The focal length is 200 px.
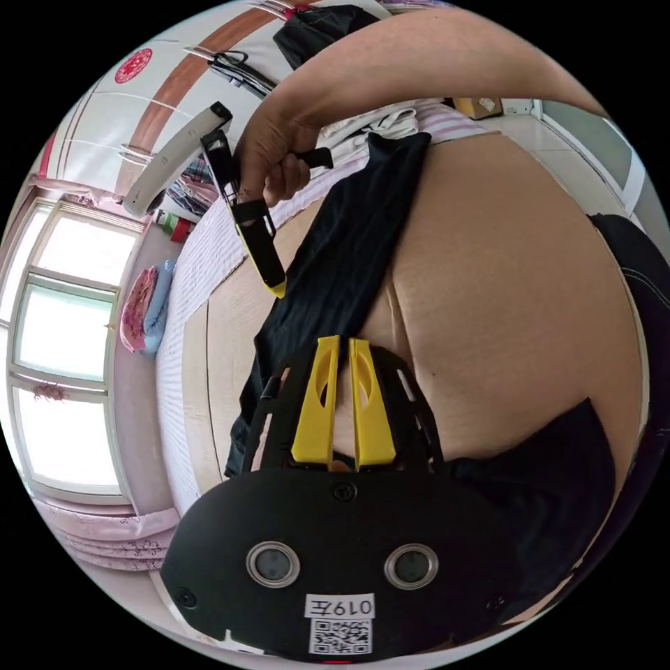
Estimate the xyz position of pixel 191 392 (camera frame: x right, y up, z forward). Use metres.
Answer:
(-0.611, -0.221, 0.670)

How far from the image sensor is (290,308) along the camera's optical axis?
0.346 meters

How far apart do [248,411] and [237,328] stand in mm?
218

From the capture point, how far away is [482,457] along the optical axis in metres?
0.161

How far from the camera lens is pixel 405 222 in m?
0.248

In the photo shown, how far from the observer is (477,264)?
19.2 centimetres

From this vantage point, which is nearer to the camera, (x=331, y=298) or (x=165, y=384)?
(x=331, y=298)

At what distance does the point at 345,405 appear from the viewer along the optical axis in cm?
26.8

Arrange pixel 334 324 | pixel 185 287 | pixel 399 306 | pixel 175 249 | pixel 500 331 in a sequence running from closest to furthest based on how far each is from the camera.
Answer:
pixel 500 331 < pixel 399 306 < pixel 334 324 < pixel 185 287 < pixel 175 249

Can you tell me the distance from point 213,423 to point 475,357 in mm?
708

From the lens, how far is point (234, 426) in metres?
0.423

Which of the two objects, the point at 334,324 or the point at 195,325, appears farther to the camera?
the point at 195,325

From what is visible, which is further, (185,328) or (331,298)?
(185,328)

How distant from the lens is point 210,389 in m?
0.557

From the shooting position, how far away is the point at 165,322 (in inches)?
51.83

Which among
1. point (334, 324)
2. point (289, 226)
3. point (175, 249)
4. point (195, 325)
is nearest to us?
point (334, 324)

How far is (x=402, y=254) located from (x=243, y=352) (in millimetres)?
403

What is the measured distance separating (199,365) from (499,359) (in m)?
0.844

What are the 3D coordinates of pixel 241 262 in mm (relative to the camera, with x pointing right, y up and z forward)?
(-281, 227, 512)

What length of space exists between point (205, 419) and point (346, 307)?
657 mm

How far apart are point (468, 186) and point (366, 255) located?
19.6cm

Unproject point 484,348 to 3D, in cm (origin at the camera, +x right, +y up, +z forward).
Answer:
(16.2, -1.0, 18.2)

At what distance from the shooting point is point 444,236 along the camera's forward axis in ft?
0.709
